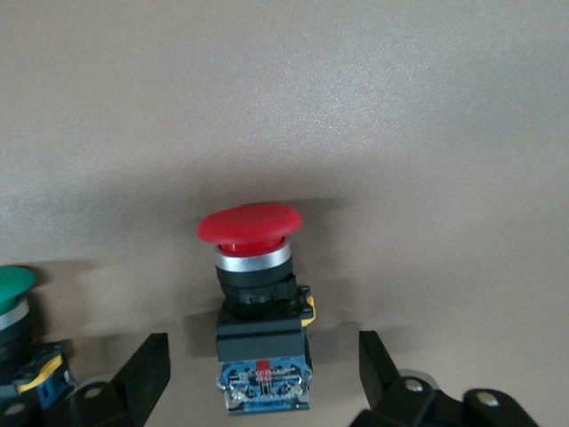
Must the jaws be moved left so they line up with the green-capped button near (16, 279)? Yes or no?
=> yes
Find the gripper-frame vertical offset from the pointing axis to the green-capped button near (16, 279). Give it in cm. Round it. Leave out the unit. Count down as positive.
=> -4
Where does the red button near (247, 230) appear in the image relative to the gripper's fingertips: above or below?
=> above
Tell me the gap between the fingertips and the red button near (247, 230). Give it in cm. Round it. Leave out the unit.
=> 7
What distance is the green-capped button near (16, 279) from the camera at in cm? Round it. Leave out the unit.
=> 14
